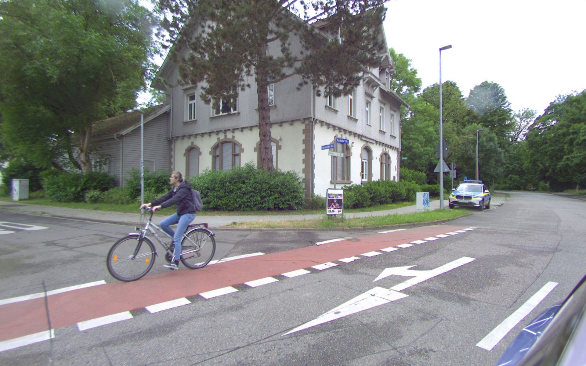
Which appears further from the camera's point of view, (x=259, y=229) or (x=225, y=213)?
(x=225, y=213)

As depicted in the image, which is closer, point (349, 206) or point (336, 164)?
point (349, 206)

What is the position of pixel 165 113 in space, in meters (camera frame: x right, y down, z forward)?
(-9.69, -4.95, 23.77)

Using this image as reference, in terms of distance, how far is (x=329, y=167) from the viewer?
59.2 feet

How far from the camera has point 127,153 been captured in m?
21.4

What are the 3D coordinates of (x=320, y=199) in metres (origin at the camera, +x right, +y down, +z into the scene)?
(1.59, 0.96, 15.18)

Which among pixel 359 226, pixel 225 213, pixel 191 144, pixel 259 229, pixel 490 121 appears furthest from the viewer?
pixel 490 121

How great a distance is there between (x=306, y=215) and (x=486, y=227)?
661 centimetres

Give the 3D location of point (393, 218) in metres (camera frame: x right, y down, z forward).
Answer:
(3.98, 1.43, 11.52)

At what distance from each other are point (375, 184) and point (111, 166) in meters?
18.8

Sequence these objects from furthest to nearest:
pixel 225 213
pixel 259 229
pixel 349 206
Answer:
pixel 349 206 → pixel 225 213 → pixel 259 229

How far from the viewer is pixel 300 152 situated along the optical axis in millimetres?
16664

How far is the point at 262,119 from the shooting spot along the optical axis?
47.5 feet

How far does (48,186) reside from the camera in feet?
65.9

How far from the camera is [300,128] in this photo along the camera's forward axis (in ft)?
54.8

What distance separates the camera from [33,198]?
23.3 metres

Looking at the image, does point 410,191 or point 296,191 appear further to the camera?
point 410,191

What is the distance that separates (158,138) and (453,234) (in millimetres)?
21199

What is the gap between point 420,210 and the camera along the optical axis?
588 inches

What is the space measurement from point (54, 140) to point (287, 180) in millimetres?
17792

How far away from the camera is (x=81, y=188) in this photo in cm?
1917

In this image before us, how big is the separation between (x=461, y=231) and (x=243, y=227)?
6964 mm

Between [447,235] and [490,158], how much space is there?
1889 inches
